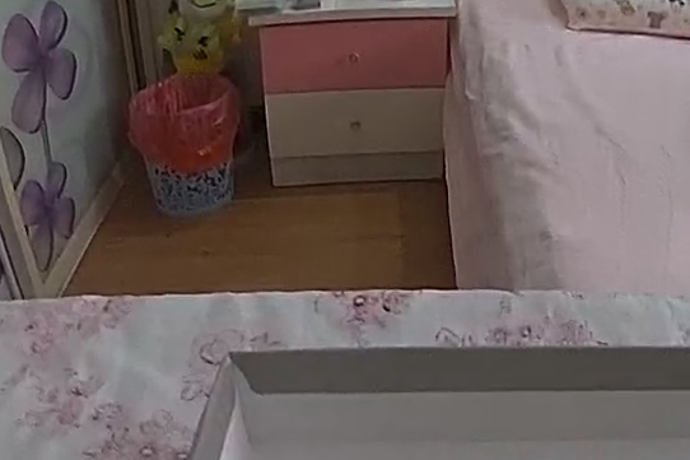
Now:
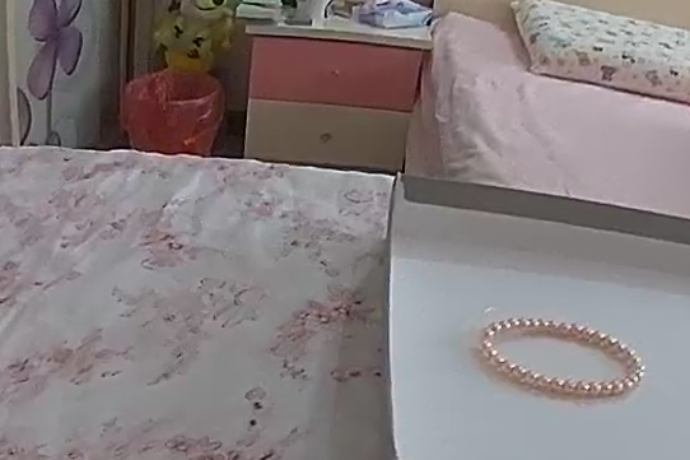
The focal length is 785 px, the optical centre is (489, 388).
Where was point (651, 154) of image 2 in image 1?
out of view
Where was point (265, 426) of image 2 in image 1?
out of view
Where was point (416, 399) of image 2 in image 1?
out of view
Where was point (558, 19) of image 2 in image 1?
out of view
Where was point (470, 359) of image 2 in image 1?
out of view
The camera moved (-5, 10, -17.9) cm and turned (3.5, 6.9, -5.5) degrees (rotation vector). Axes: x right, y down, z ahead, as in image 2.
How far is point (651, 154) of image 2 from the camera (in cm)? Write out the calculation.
Match in image 1: out of view, so can't triangulate
Estimated depth ≈ 146.9 cm
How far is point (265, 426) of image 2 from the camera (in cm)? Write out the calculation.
Match in image 1: out of view, so can't triangulate
Estimated depth ≈ 27.1 cm
